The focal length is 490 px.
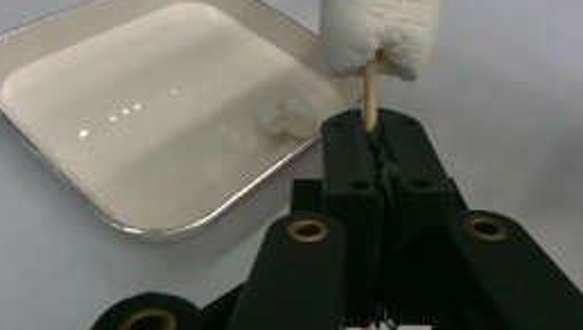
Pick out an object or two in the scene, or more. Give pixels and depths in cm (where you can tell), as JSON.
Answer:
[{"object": "tray", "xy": [46, 35], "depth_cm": 25.8}, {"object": "skewer", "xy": [367, 96]}]

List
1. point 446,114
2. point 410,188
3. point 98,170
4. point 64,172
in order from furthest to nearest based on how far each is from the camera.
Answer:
1. point 446,114
2. point 98,170
3. point 64,172
4. point 410,188

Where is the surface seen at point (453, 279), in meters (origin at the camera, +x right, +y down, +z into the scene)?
(0.022, 0.016, 0.067)

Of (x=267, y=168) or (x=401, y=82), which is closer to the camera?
(x=267, y=168)

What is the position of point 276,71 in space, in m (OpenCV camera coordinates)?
(-0.008, -0.053, 0.275)

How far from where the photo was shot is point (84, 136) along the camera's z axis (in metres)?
0.232

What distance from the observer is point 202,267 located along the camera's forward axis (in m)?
0.198

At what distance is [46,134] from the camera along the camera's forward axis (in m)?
0.231

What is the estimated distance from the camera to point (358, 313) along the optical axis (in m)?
0.078

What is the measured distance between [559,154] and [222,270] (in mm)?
190

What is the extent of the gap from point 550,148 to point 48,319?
0.250 m

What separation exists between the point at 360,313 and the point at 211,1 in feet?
0.876

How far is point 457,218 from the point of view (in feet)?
0.238

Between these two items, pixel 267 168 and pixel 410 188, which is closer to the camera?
pixel 410 188

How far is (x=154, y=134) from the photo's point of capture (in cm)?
23.8

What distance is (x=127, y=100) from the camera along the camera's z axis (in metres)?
0.250

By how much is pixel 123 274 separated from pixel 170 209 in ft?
0.107

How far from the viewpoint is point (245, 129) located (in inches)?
9.64
